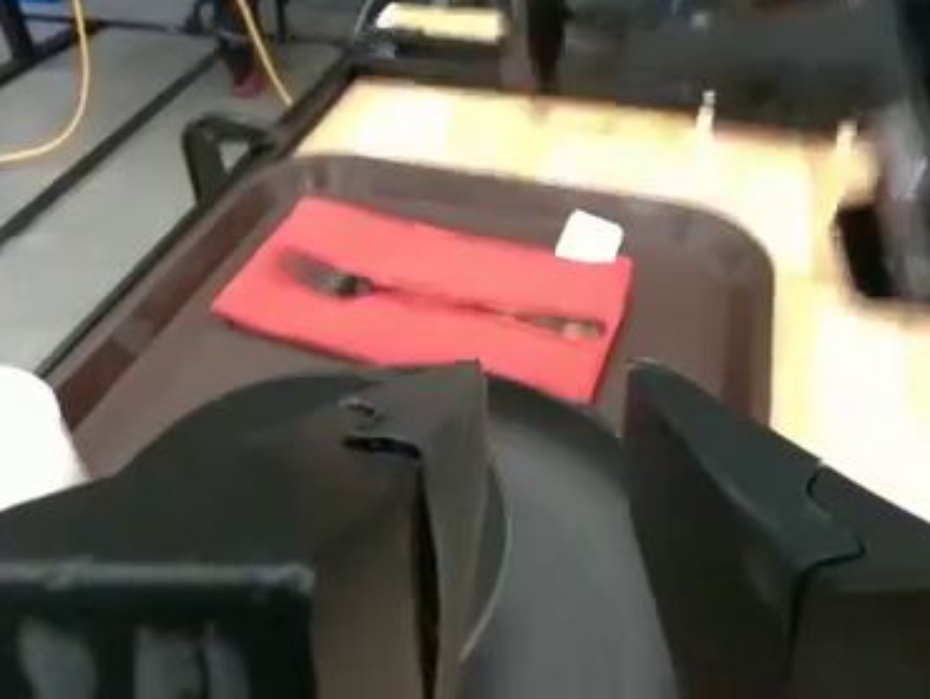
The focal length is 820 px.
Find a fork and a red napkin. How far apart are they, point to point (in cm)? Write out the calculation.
Fork: at (330, 280), depth ≈ 49.8 cm
Red napkin: at (390, 330), depth ≈ 46.7 cm
Offset in the image plane ≈ 4.8 cm
Depth offset = 49.8 − 46.7 = 3.1 cm
Distance = √(offset in the image plane² + depth offset²) = √(4.8² + 3.1²) = 5.7 cm
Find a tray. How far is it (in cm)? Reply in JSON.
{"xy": [162, 358], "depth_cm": 45.6}
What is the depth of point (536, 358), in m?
0.441
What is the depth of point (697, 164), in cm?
61.6
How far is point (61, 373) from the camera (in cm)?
42.2
